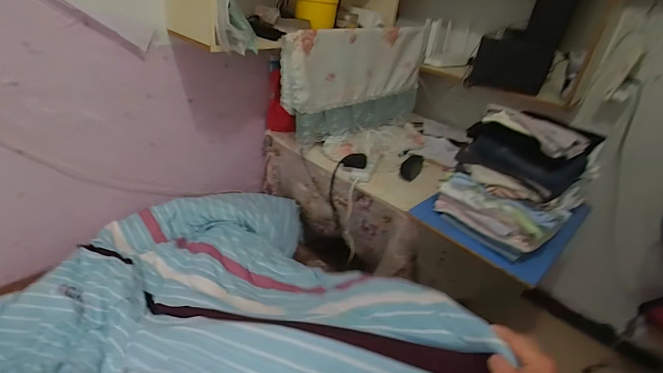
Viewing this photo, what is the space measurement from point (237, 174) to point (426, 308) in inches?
51.96

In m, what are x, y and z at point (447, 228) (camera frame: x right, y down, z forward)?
(0.367, 0.132, 1.172)

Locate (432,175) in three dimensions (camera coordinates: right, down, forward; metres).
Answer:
(0.398, -0.042, 1.461)

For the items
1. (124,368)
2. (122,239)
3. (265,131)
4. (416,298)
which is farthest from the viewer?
(265,131)

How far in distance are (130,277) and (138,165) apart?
41.2 cm

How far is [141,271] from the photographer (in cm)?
115.3

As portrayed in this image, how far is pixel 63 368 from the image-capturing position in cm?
91.7

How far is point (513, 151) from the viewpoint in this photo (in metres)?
1.022

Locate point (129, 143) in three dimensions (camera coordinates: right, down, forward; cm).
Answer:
(-69.9, -14.8, 128.4)

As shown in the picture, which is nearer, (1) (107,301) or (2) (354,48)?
(1) (107,301)

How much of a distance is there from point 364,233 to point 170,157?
82.8 cm

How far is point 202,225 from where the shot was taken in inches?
53.56

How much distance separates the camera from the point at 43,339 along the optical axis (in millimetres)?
974

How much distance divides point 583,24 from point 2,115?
6.179ft

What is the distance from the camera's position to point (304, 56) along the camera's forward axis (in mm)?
1272

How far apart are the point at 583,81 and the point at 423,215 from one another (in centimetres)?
91.2

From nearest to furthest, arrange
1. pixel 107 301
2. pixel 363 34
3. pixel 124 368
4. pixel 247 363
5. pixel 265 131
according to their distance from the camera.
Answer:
pixel 247 363, pixel 124 368, pixel 107 301, pixel 363 34, pixel 265 131

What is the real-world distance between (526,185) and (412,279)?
0.532 m

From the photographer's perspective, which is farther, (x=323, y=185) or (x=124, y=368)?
(x=323, y=185)

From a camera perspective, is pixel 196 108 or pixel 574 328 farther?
pixel 574 328

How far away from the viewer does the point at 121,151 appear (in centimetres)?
127.3

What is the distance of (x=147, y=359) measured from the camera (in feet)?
2.717

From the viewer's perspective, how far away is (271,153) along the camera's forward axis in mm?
1699
